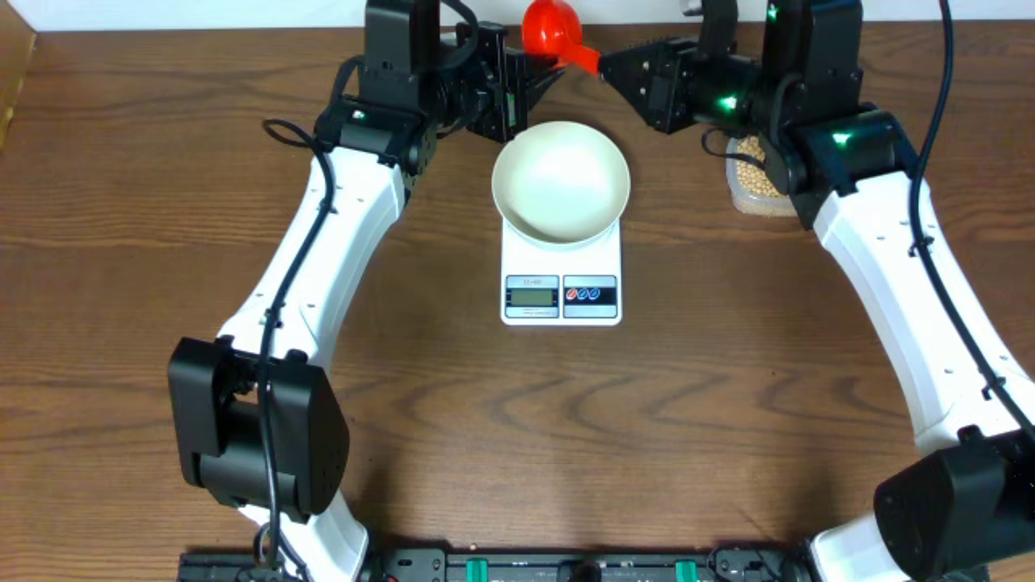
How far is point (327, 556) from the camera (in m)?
0.612
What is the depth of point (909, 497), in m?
0.453
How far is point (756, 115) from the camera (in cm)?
57.9
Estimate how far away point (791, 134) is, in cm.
52.4
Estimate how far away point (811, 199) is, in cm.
51.7
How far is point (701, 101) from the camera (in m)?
0.605
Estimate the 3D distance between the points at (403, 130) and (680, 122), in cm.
23.2
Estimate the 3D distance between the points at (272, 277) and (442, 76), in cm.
25.2
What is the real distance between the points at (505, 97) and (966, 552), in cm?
49.0
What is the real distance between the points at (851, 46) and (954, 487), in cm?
29.5
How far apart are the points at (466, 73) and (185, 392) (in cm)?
35.8
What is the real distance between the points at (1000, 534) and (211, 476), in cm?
49.1
